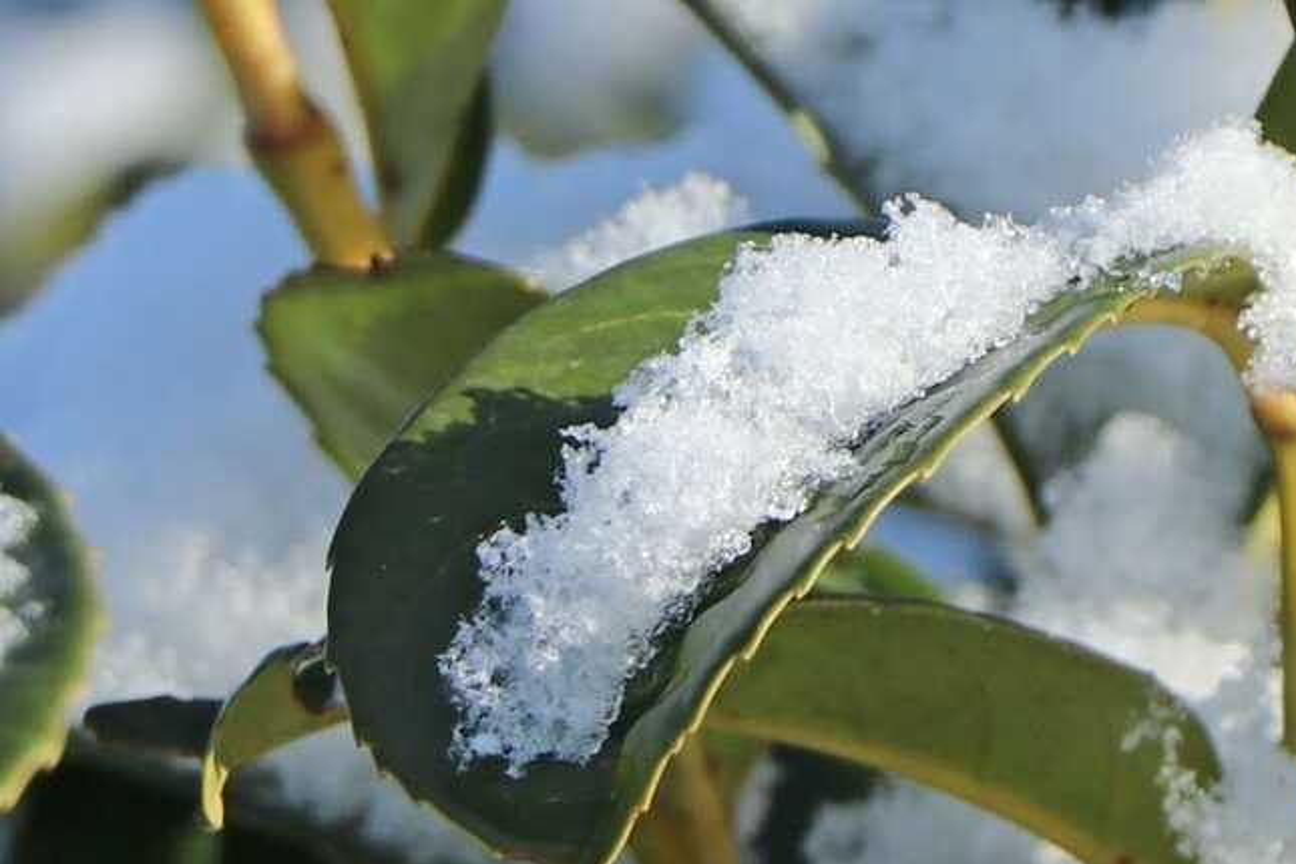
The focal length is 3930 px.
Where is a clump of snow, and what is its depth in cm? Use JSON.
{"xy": [826, 398], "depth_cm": 24.6}
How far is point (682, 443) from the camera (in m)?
0.247
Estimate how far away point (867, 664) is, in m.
0.278
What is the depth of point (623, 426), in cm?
24.7
